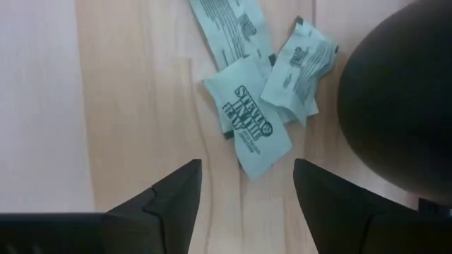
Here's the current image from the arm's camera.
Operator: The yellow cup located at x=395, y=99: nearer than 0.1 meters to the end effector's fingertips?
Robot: yep
